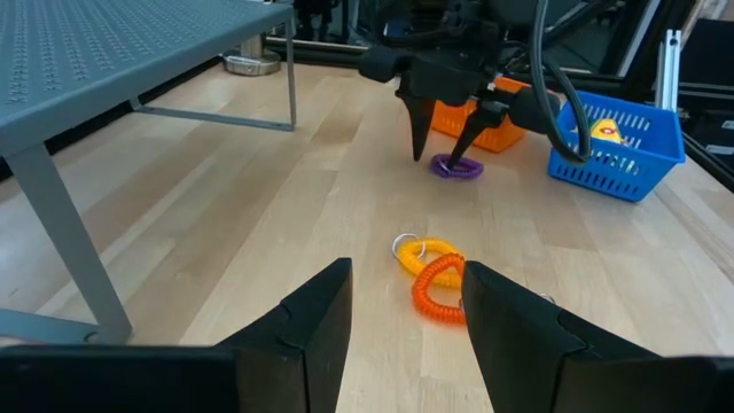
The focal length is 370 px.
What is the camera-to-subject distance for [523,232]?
1.016 feet

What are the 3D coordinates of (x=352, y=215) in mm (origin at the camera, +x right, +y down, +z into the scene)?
(-15, 5, 321)

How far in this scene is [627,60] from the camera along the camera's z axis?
634 mm

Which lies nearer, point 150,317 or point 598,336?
point 598,336

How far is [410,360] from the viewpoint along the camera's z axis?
20.8 cm

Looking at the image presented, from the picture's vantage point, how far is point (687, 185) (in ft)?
1.278

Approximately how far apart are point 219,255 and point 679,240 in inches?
14.56

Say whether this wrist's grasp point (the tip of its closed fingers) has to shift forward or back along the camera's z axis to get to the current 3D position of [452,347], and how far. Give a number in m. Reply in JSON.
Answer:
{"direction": "forward", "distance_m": 0.107}

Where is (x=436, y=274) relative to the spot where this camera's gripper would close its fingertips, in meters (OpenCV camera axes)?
(0.035, 0.025, 0.144)

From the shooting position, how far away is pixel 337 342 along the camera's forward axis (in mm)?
82

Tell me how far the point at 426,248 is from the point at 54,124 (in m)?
0.226

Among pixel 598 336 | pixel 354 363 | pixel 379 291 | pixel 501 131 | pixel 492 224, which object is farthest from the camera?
pixel 501 131

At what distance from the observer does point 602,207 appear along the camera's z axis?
0.348 metres

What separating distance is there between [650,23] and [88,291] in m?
0.775

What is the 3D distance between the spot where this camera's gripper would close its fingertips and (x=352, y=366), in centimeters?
11.8

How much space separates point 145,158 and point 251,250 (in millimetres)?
209

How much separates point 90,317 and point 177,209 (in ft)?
0.386

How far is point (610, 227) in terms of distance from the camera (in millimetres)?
319

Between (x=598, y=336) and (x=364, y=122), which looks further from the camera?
(x=364, y=122)

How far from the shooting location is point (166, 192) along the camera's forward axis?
1.119 ft

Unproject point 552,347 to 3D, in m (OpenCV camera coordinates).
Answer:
(0.030, 0.023, 0.062)

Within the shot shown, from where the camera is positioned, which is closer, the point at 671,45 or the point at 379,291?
the point at 379,291

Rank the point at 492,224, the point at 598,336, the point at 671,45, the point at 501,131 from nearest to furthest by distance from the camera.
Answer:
the point at 598,336, the point at 492,224, the point at 501,131, the point at 671,45

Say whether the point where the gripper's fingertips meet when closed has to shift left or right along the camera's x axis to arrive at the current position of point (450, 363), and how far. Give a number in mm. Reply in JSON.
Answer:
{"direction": "right", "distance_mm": 35}

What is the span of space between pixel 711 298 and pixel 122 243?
427 millimetres

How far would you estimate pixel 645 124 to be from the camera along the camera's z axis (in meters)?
0.437

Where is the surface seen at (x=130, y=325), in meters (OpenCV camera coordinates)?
(-0.138, 0.066, 0.211)
